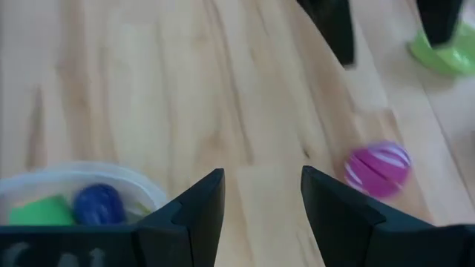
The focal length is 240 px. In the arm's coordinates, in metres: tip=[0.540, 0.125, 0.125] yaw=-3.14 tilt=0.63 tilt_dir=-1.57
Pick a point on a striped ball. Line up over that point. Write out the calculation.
Striped ball: pixel (378, 170)
Where the gripper would land: (250, 192)
Offset right in the image ≈ 0.100 m
Offset up in the image ≈ 0.015 m
Image right, in the arm's axes = (cos(yaw), sin(yaw)) = (cos(-3.14), sin(-3.14)) = (-1.000, -0.002)
Image up, in the arm's axes = (-sin(yaw), cos(yaw)) = (0.002, -1.000)
Move = offset right × image right + offset up × image up = 0.100 × (-1.000, -0.002) + 0.015 × (0.002, -1.000) = (-0.100, -0.015) m
Target = tip + move = (0.540, 0.125) + (-0.100, -0.015) = (0.440, 0.110) m
Length of the move = √((-0.100)² + (-0.015)²) = 0.101 m
Lined up to begin with (within 0.02 m)? 0.101 ≥ 0.02, so no
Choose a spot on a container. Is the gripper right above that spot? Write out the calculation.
Container: pixel (82, 173)
Where the gripper would land: (250, 192)
Offset right in the image ≈ -0.128 m
Offset up in the image ≈ 0.010 m
Image right, in the arm's axes = (cos(yaw), sin(yaw)) = (cos(-3.14), sin(-3.14)) = (-1.000, -0.002)
Image up, in the arm's axes = (-sin(yaw), cos(yaw)) = (0.002, -1.000)
Move = offset right × image right + offset up × image up = -0.128 × (-1.000, -0.002) + 0.010 × (0.002, -1.000) = (0.128, -0.010) m
Target = tip + move = (0.540, 0.125) + (0.128, -0.010) = (0.668, 0.115) m
Length of the move = √(0.128² + (-0.010)²) = 0.128 m
Lined up (within 0.02 m)? 0.128 ≥ 0.02, so no
